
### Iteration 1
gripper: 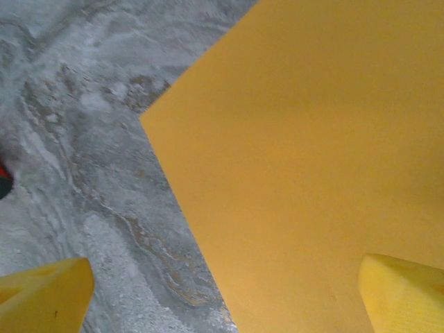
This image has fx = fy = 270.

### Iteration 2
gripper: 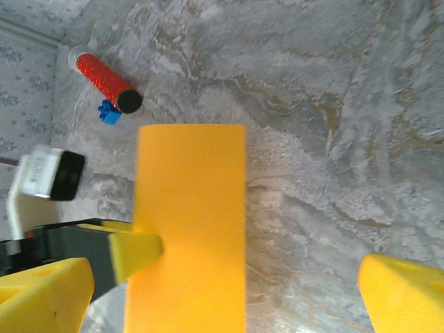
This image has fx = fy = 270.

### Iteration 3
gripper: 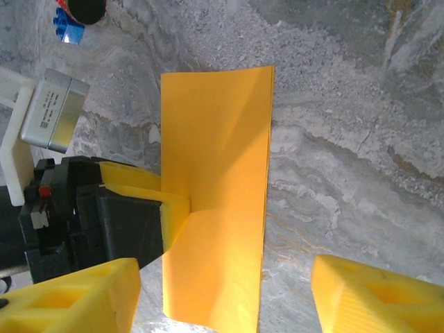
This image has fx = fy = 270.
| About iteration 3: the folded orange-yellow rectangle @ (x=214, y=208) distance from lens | 20 centimetres |
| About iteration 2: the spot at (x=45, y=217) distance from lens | 22 centimetres |
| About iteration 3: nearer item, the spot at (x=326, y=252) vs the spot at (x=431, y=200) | The spot at (x=431, y=200) |
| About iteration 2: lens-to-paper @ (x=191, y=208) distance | 21 centimetres |
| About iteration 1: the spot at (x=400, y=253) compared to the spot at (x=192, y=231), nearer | The spot at (x=400, y=253) |
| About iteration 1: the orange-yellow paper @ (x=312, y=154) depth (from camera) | 14 centimetres |
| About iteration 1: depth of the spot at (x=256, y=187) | 15 centimetres |
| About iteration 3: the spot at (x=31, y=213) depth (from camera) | 14 centimetres |
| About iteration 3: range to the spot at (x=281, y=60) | 15 centimetres |
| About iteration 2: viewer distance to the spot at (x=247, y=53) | 27 centimetres |
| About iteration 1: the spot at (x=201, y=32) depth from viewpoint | 16 centimetres |
